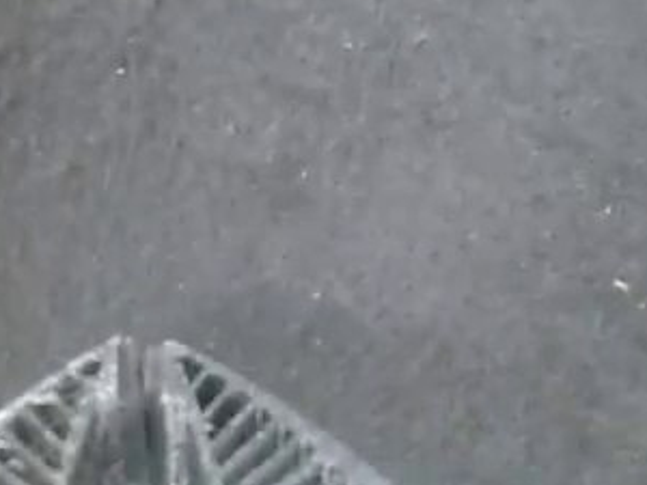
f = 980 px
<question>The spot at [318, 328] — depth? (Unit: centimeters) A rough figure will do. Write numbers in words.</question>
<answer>fifteen centimetres</answer>
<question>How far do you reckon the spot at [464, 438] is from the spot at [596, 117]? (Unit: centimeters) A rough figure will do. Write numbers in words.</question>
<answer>five centimetres</answer>
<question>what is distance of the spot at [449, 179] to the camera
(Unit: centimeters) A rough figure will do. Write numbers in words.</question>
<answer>sixteen centimetres</answer>
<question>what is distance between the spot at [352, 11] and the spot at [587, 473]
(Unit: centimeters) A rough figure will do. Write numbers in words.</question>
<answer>eight centimetres</answer>
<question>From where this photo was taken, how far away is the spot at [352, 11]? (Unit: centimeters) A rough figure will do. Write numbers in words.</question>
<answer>fifteen centimetres</answer>
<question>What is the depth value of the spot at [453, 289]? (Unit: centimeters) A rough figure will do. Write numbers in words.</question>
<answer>fifteen centimetres</answer>
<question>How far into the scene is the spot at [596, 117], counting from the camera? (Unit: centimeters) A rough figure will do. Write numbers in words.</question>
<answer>sixteen centimetres</answer>
